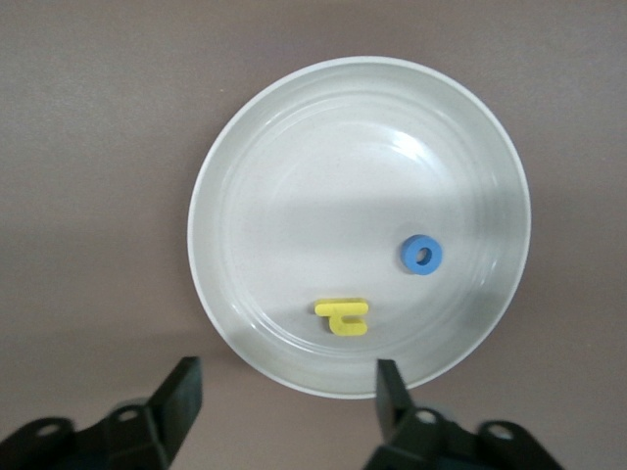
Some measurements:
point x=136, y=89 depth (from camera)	21.1 centimeters
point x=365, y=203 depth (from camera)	23.1 centimeters
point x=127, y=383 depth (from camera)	24.6 centimeters
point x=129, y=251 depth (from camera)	22.9 centimeters
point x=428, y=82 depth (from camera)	20.3 centimeters
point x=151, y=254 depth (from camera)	23.1 centimeters
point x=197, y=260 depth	21.0 centimeters
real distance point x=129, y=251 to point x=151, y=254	1.3 centimeters
